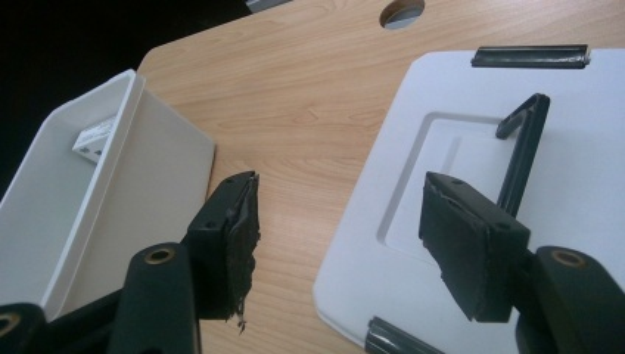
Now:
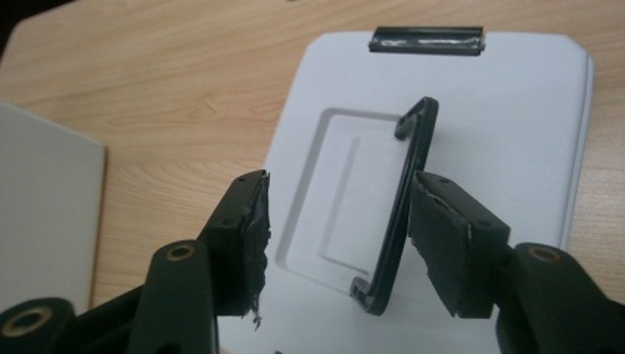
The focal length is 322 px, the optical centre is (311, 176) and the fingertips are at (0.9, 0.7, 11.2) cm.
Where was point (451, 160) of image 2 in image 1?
[557, 157]
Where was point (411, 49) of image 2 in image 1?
[515, 64]
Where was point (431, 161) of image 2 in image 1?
[538, 158]
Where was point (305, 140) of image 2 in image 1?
[408, 138]
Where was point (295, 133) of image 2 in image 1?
[398, 132]
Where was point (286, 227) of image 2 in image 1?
[388, 211]
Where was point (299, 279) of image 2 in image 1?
[399, 255]
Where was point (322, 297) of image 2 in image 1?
[423, 272]
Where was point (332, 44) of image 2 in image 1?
[435, 61]
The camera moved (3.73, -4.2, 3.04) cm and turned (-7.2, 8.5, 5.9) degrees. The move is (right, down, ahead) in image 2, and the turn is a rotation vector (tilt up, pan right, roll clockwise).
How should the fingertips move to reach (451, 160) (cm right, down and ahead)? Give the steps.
In image 1: (557, 157)
Lens distortion: small
Corrected for the turn = (557, 157) rotated by (7.2, -8.5, -5.9) degrees = (488, 98)
Disparity in y = 98 - 160 = -62 px
Pixels from centre = 98 - 176 = -78 px
Depth = (focal length * move down - pixels from centre * move ahead) / disparity = (322 * (-4.2) - (-78) * 3.04) / (-62) = (-1352.4 - (-237.12)) / (-62) = -1115.28 / (-62) = 18.0 cm
Right of the camera = (x - centre x) * depth / focal length = (451 - 311) * 18.0 / 322 = 7.8 cm
Down from the camera = (y - centre y) * depth / focal length = (160 - 176) * 18.0 / 322 = -0.9 cm
From the fingertips = (right, down, depth) - fingertips = (7.8, -0.9, 18.0) - (0.9, 0.7, 11.2) = (6.9, -1.6, 6.8) cm
Is that point where the fingertips would close? no
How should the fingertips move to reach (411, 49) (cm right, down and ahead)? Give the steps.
In image 1: (515, 64)
Lens distortion: small
Corrected for the turn = (515, 64) rotated by (7.2, -8.5, -5.9) degrees = (448, 9)
Disparity in y = 9 - 49 = -40 px
Pixels from centre = 9 - 176 = -167 px
Depth = (focal length * move down - pixels from centre * move ahead) / disparity = (322 * (-4.2) - (-167) * 3.04) / (-40) = (-1352.4 - (-507.68)) / (-40) = -844.72 / (-40) = 21.1 cm
Right of the camera = (x - centre x) * depth / focal length = (411 - 311) * 21.1 / 322 = 6.6 cm
Down from the camera = (y - centre y) * depth / focal length = (49 - 176) * 21.1 / 322 = -8.3 cm
From the fingertips = (right, down, depth) - fingertips = (6.6, -8.3, 21.1) - (0.9, 0.7, 11.2) = (5.7, -9.0, 9.9) cm
Is that point where the fingertips would close? no
